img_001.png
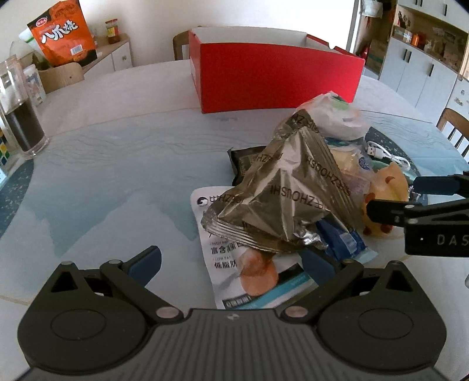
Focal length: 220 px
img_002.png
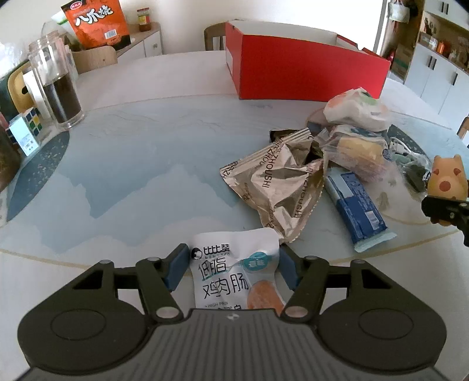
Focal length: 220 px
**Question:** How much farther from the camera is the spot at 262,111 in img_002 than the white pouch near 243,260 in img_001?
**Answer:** 15.2 centimetres

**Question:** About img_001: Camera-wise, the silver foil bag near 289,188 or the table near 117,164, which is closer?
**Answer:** the silver foil bag

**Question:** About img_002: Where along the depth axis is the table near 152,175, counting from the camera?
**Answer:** about 22.0 centimetres

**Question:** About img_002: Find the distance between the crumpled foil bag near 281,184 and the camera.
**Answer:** about 17.0 centimetres

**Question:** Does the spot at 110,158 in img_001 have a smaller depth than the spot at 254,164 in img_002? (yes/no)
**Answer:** no

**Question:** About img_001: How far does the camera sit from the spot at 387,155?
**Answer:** about 25.3 centimetres

